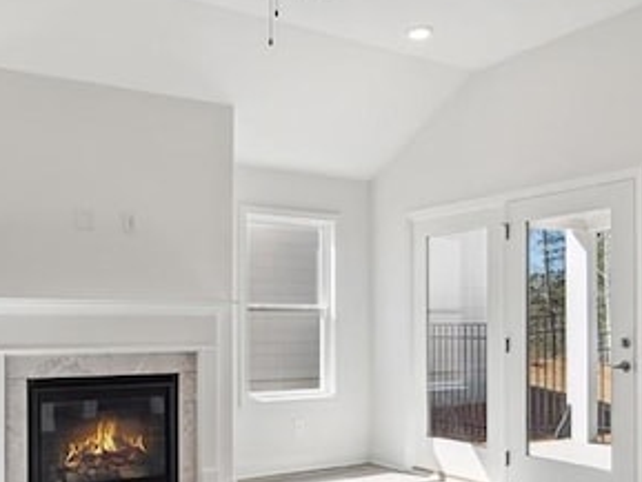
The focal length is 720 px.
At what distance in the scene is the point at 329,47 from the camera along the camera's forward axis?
5.18 metres

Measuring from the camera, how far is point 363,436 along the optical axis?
6.48 m

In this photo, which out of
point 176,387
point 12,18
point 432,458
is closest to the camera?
point 12,18

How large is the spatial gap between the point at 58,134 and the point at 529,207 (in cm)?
326

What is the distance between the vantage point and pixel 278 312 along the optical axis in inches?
243

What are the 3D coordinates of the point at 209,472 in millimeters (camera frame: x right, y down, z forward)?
(-795, 1650, 4933)

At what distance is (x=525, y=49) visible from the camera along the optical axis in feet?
17.9

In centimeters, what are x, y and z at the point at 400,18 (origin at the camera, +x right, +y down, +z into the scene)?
(48, -138, 484)

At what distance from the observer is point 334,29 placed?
4976 millimetres

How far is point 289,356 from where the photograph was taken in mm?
6196

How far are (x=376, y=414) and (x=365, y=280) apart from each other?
1217mm

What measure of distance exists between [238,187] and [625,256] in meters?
2.92

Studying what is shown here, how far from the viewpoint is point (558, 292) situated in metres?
5.10

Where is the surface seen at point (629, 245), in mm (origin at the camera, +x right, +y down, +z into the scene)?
(1859, 53, 4682)

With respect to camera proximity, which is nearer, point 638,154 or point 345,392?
point 638,154

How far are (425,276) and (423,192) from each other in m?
0.70

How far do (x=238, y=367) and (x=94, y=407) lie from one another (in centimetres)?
147

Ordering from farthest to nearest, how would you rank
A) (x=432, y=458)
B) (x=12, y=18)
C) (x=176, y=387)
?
(x=432, y=458) → (x=176, y=387) → (x=12, y=18)

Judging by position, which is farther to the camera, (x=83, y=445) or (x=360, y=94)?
(x=360, y=94)

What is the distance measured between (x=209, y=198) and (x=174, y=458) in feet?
6.13

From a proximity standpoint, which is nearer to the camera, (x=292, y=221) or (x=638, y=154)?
(x=638, y=154)

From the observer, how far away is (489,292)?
5593 mm

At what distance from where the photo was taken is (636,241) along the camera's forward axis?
183 inches
